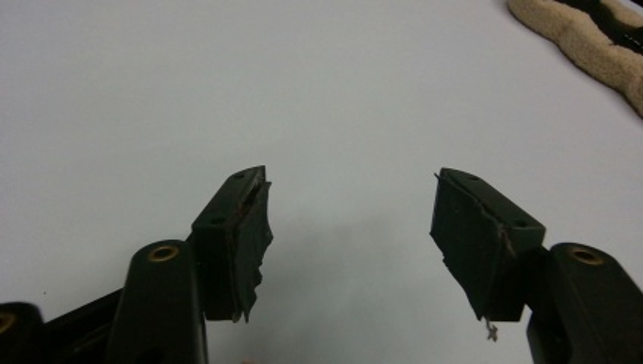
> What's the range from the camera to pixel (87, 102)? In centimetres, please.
20.0 centimetres.
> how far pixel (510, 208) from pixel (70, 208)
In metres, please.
0.184 metres.
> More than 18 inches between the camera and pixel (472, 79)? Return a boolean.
False
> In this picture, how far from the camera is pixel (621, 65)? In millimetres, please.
300 millimetres.
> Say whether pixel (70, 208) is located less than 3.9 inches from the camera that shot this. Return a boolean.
False
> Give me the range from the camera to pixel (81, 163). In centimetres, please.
17.3 centimetres.
